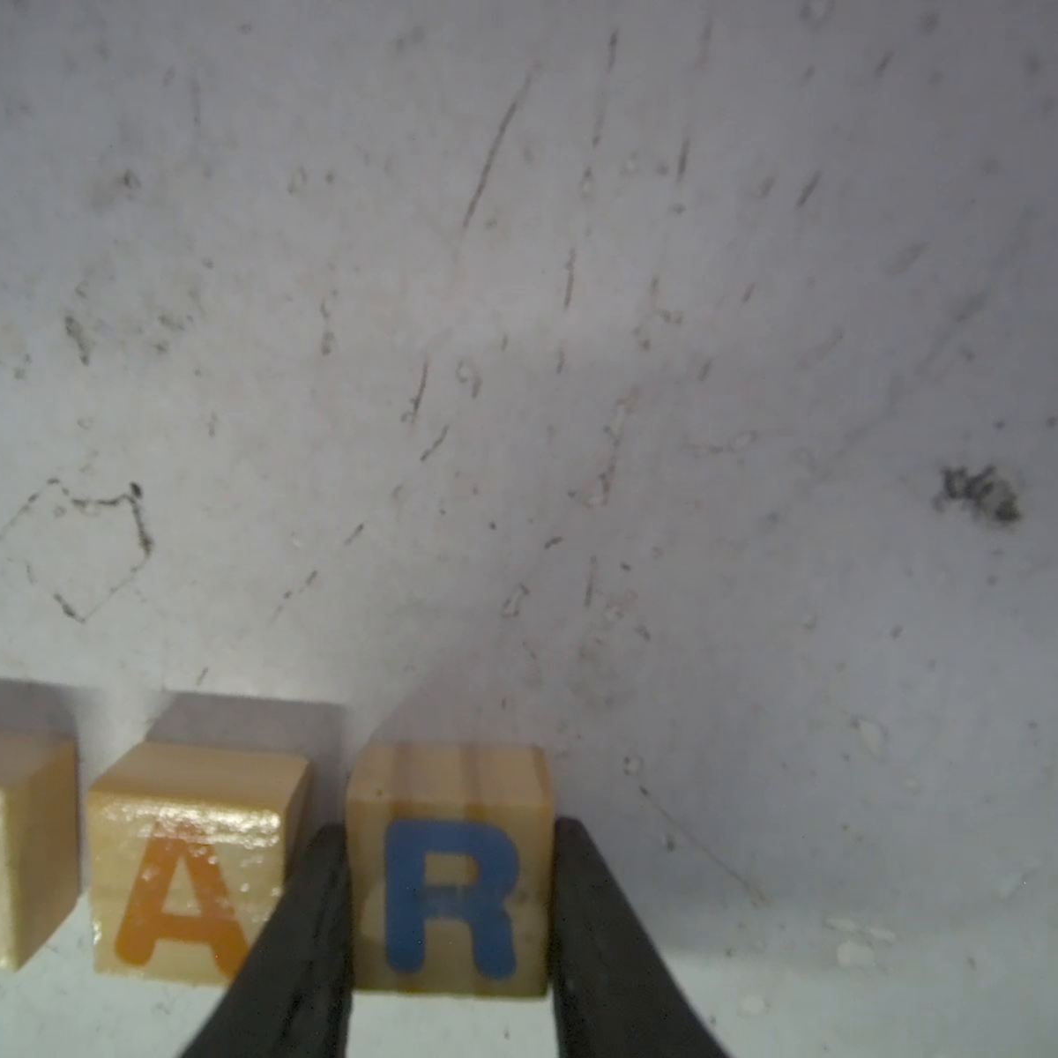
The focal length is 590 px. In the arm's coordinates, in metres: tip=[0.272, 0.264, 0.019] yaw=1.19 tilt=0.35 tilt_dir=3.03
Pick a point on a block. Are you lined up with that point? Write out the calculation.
Block: at (446, 809)
Going straight down, the gripper lands at: (448, 858)
Error right in the picture ≈ 0.001 m
Error up in the picture ≈ 0.014 m
Picture right, in the arm's axes = (cos(yaw), sin(yaw)) = (cos(1.19), sin(1.19)) = (0.372, 0.928)
Picture up, in the arm's axes = (-sin(yaw), cos(yaw)) = (-0.928, 0.372)
Move = error right × picture right + error up × picture up = 0.001 × (0.372, 0.928) + 0.014 × (-0.928, 0.372) = (-0.013, 0.006) m
Goal = tip + move = (0.272, 0.264) + (-0.013, 0.006) = (0.259, 0.270) m
Distance to move = √((-0.013)² + 0.006²) = 0.014 m
Lined up (within 0.02 m)? 0.014 < 0.02, so yes
